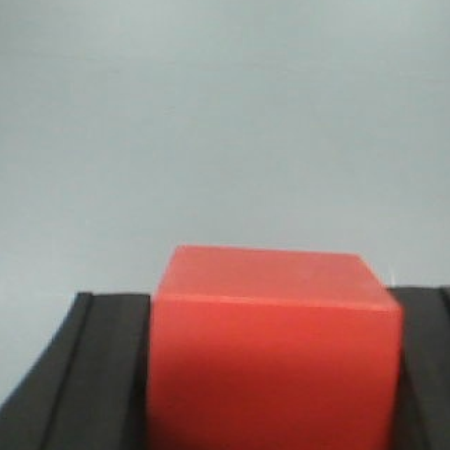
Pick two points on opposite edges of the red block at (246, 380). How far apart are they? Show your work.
True span ≈ 3.4 cm
Edges: (148, 376), (396, 388)
Apparent span = √((396 - 148)² + (388 - 376)²) = 248 px
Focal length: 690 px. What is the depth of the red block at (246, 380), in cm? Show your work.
Distance from the camera = focal length × true span / apparent span = 690 × 3.4 / 248 = 9.5 cm
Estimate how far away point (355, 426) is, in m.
0.097
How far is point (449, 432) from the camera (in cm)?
8.4
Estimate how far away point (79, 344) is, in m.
0.098
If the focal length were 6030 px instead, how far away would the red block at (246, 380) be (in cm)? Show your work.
Distance from the camera = focal length × true span / apparent span = 6030 × 3.4 / 248 = 82.7 cm
